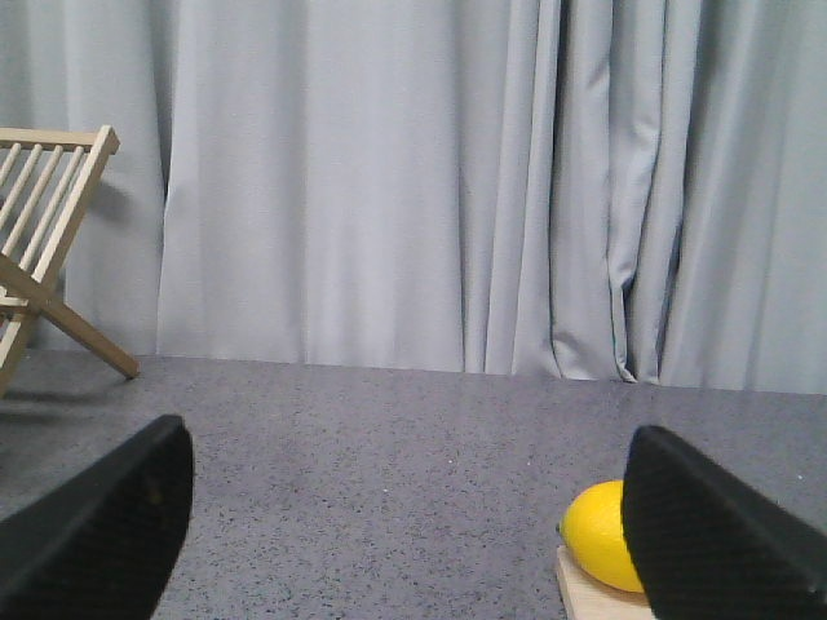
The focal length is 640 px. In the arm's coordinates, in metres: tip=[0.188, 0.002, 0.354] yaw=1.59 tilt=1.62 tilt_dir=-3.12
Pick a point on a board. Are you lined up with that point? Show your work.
Board: at (597, 598)
Where the gripper would land if it went straight down: below the image
Error right in the image ≈ 0.130 m
Error up in the image ≈ 0.224 m
Image right, in the arm's axes = (cos(yaw), sin(yaw)) = (cos(1.59), sin(1.59)) = (-0.019, 1.000)
Image up, in the arm's axes = (-sin(yaw), cos(yaw)) = (-1.000, -0.019)
Move = error right × image right + error up × image up = 0.130 × (-0.019, 1.000) + 0.224 × (-1.000, -0.019) = (-0.226, 0.126) m
Goal = tip + move = (0.188, 0.002) + (-0.226, 0.126) = (-0.038, 0.128) m
Distance to move = √((-0.226)² + 0.126²) = 0.259 m
Lined up (within 0.02 m)? 0.259 ≥ 0.02, so no
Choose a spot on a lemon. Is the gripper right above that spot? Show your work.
Lemon: at (597, 532)
Where the gripper would land if it went straight down: below the image
Error right in the image ≈ 0.126 m
Error up in the image ≈ 0.231 m
Image right, in the arm's axes = (cos(yaw), sin(yaw)) = (cos(1.59), sin(1.59)) = (-0.019, 1.000)
Image up, in the arm's axes = (-sin(yaw), cos(yaw)) = (-1.000, -0.019)
Move = error right × image right + error up × image up = 0.126 × (-0.019, 1.000) + 0.231 × (-1.000, -0.019) = (-0.233, 0.122) m
Goal = tip + move = (0.188, 0.002) + (-0.233, 0.122) = (-0.045, 0.124) m
Distance to move = √((-0.233)² + 0.122²) = 0.263 m
Lined up (within 0.02 m)? 0.263 ≥ 0.02, so no
